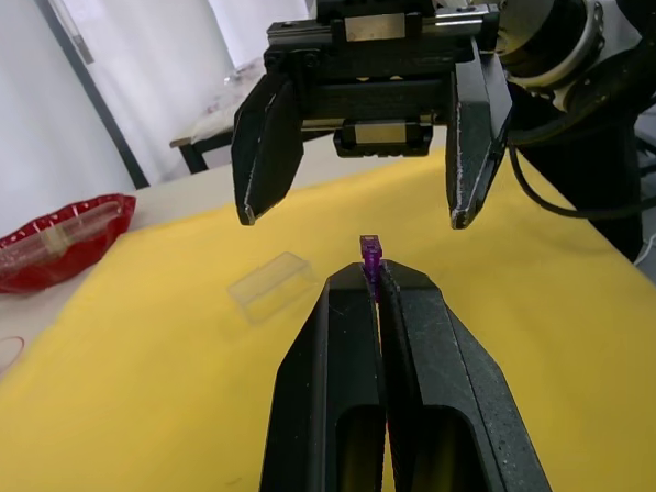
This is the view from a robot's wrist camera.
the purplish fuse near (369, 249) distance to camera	0.10m
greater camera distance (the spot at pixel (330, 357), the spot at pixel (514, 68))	the spot at pixel (514, 68)
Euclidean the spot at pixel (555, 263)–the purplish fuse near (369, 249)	0.24m
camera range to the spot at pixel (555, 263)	0.29m
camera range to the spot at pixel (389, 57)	0.15m
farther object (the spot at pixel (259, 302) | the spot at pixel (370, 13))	the spot at pixel (259, 302)
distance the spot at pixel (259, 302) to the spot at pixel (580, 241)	0.24m
